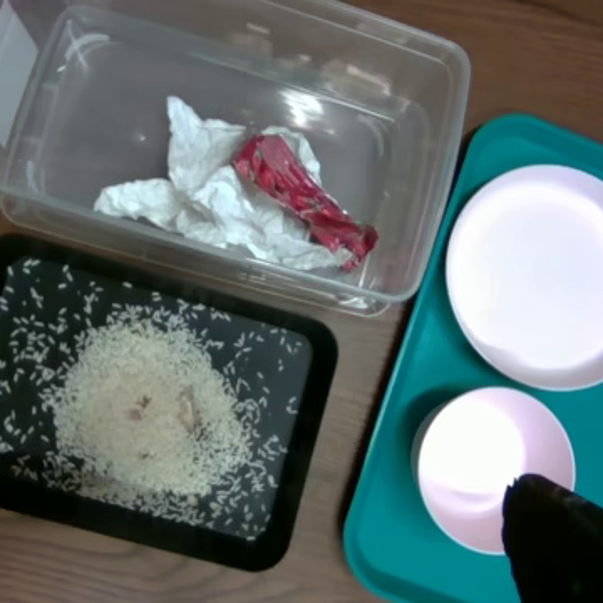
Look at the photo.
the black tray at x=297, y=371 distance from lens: 437 mm.
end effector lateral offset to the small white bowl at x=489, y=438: 199 mm to the right.
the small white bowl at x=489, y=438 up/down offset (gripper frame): 224 mm down.
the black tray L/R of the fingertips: Right.
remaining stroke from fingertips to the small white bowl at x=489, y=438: 282 mm.
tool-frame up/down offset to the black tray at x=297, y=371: 169 mm down.
